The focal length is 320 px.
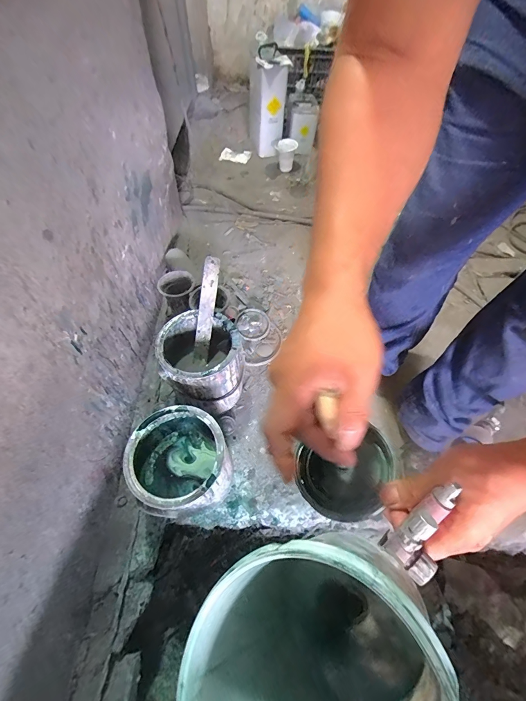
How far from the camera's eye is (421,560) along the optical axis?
0.765 feet

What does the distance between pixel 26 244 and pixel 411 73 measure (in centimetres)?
43.0

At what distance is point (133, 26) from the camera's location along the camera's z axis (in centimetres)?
70.5

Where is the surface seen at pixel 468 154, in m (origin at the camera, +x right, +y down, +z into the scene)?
(0.250, -0.238, 0.389)

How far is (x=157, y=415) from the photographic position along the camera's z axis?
0.562 m

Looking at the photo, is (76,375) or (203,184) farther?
(203,184)

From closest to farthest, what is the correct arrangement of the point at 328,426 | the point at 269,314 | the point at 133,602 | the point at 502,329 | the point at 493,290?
the point at 328,426
the point at 502,329
the point at 133,602
the point at 269,314
the point at 493,290

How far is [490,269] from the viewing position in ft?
3.547

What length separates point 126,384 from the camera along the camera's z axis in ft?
2.365

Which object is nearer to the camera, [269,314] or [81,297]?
[81,297]

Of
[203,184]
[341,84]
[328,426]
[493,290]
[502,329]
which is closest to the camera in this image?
[328,426]

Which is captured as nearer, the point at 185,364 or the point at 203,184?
the point at 185,364

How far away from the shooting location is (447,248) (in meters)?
0.450

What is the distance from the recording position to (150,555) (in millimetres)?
633

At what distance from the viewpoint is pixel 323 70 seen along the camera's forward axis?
4.994 feet

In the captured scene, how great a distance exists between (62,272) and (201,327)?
27.8 cm

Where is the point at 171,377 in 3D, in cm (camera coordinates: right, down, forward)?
(-17.6, 5.2, 61.8)

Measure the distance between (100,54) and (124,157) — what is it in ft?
0.522

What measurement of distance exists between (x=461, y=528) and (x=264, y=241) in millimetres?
1043

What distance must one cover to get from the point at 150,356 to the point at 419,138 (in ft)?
2.433

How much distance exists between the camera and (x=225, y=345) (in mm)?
741

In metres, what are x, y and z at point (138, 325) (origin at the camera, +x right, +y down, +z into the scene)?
(-0.301, -0.061, 0.772)

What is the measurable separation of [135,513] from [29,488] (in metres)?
0.296
